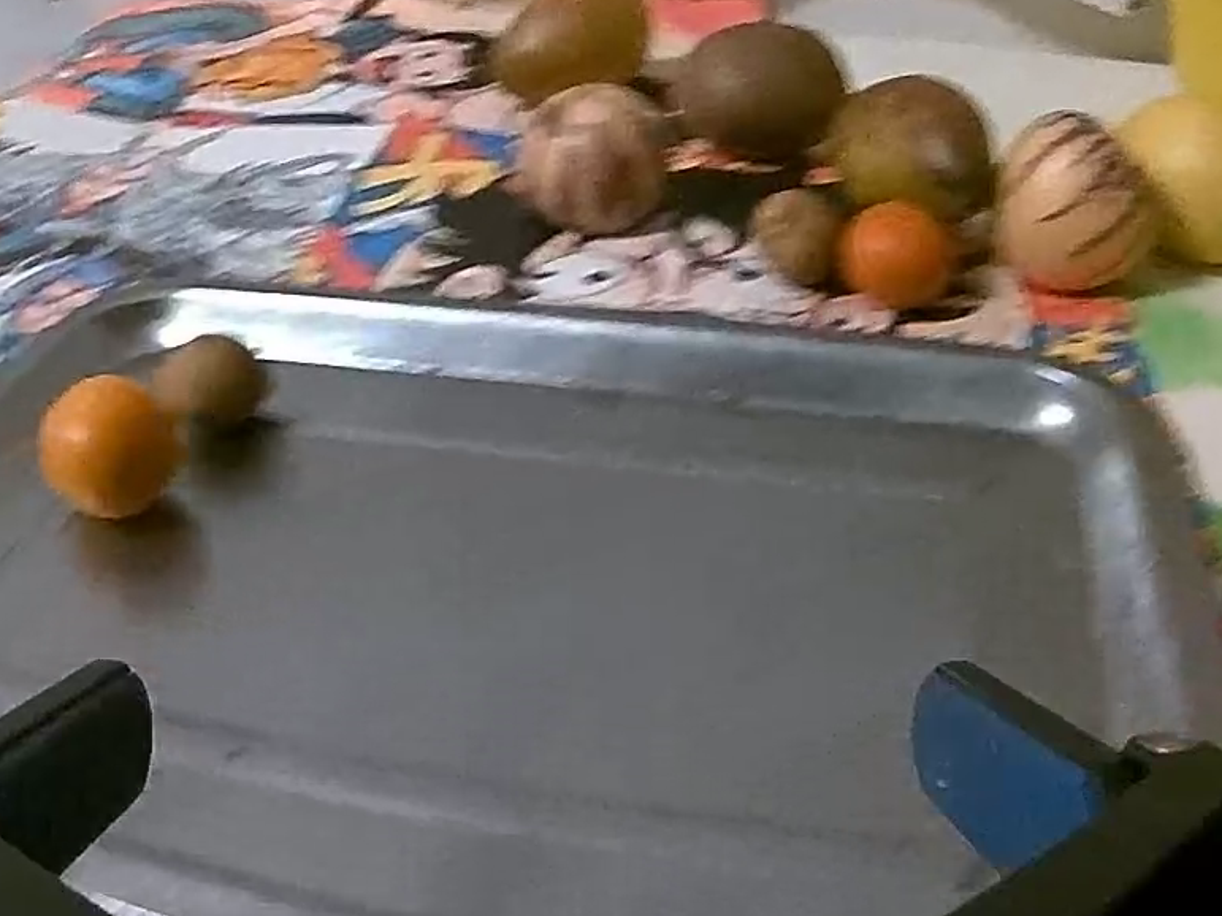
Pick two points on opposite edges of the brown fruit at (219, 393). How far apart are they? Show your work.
Physical size: about 2.7 cm
Edge pixels: (178, 348), (247, 424)
Apparent size = sqrt((247 - 178)^2 + (424 - 348)^2) = 103 px
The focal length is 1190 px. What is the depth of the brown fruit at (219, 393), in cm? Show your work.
Depth = focal length * physical size / apparent size = 1190 * 2.7 / 103 = 31.2 cm
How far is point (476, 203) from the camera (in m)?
0.410
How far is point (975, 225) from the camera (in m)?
0.362
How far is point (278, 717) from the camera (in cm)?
22.0
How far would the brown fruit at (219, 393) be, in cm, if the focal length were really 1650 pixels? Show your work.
Depth = focal length * physical size / apparent size = 1650 * 2.7 / 103 = 43.3 cm
